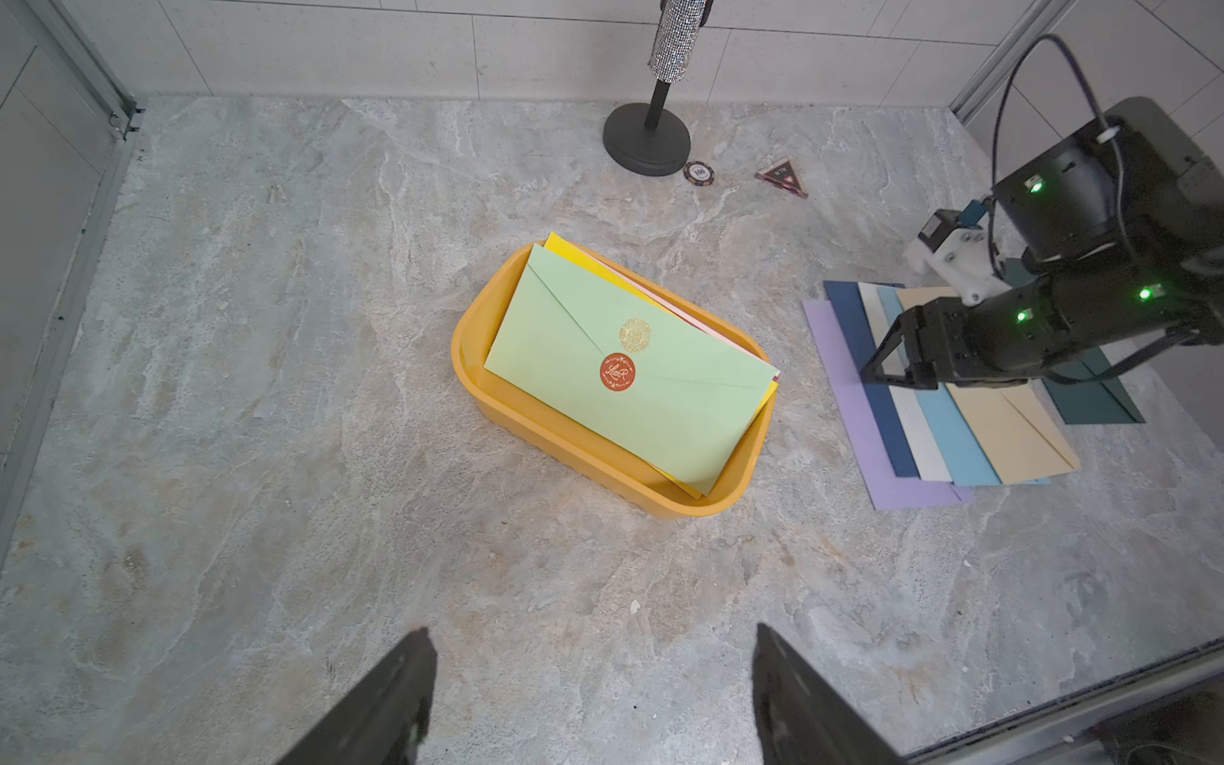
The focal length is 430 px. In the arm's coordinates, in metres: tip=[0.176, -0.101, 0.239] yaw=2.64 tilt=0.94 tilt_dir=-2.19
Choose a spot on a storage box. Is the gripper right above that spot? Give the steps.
Storage box: pixel (477, 390)
Spot straight below the gripper: (547, 629)
Gap right in the picture ≈ -0.060 m
Gap up in the picture ≈ 0.144 m
Picture right, in the arm's axes = (cos(yaw), sin(yaw)) = (cos(2.64), sin(2.64)) = (-0.877, 0.481)
Picture up, in the arm's axes = (-sin(yaw), cos(yaw)) = (-0.481, -0.877)
Move = gap right × picture right + gap up × picture up = -0.060 × (-0.877, 0.481) + 0.144 × (-0.481, -0.877) = (-0.017, -0.155) m
Goal = tip + move = (0.176, -0.101) + (-0.017, -0.155) = (0.159, -0.256) m
Distance to move = √((-0.017)² + (-0.155)²) = 0.156 m
Lined up (within 0.02 m)? 0.156 ≥ 0.02, so no
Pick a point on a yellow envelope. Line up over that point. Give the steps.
Yellow envelope: pixel (575, 256)
Spot straight below the gripper: (547, 629)
Gap right in the picture ≈ 0.008 m
Gap up in the picture ≈ 0.252 m
Picture right, in the arm's axes = (cos(yaw), sin(yaw)) = (cos(2.64), sin(2.64)) = (-0.877, 0.481)
Picture up, in the arm's axes = (-sin(yaw), cos(yaw)) = (-0.481, -0.877)
Move = gap right × picture right + gap up × picture up = 0.008 × (-0.877, 0.481) + 0.252 × (-0.481, -0.877) = (-0.128, -0.217) m
Goal = tip + move = (0.176, -0.101) + (-0.128, -0.217) = (0.048, -0.318) m
Distance to move = √((-0.128)² + (-0.217)²) = 0.252 m
Lined up to begin with (within 0.02 m)? 0.252 ≥ 0.02, so no
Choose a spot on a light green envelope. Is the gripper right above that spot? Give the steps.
Light green envelope: pixel (630, 377)
Spot straight below the gripper: (547, 629)
Gap right in the picture ≈ 0.056 m
Gap up in the picture ≈ 0.169 m
Picture right, in the arm's axes = (cos(yaw), sin(yaw)) = (cos(2.64), sin(2.64)) = (-0.877, 0.481)
Picture up, in the arm's axes = (-sin(yaw), cos(yaw)) = (-0.481, -0.877)
Move = gap right × picture right + gap up × picture up = 0.056 × (-0.877, 0.481) + 0.169 × (-0.481, -0.877) = (-0.130, -0.121) m
Goal = tip + move = (0.176, -0.101) + (-0.130, -0.121) = (0.046, -0.222) m
Distance to move = √((-0.130)² + (-0.121)²) = 0.178 m
Lined up (within 0.02 m)? 0.178 ≥ 0.02, so no
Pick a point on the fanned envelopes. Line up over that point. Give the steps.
Fanned envelopes: pixel (926, 431)
Spot straight below the gripper: (547, 629)
Gap right in the picture ≈ 0.357 m
Gap up in the picture ≈ 0.157 m
Picture right, in the arm's axes = (cos(yaw), sin(yaw)) = (cos(2.64), sin(2.64)) = (-0.877, 0.481)
Picture up, in the arm's axes = (-sin(yaw), cos(yaw)) = (-0.481, -0.877)
Move = gap right × picture right + gap up × picture up = 0.357 × (-0.877, 0.481) + 0.157 × (-0.481, -0.877) = (-0.389, 0.034) m
Goal = tip + move = (0.176, -0.101) + (-0.389, 0.034) = (-0.213, -0.067) m
Distance to move = √((-0.389)² + 0.034²) = 0.390 m
Lined up to begin with (within 0.02 m)? 0.390 ≥ 0.02, so no
